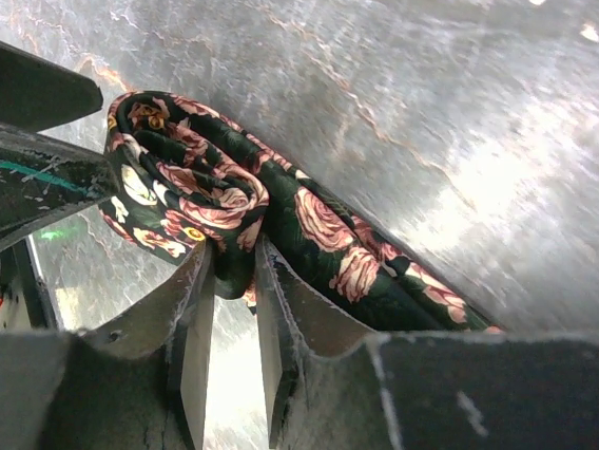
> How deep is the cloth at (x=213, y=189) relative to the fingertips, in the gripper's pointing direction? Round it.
1 cm
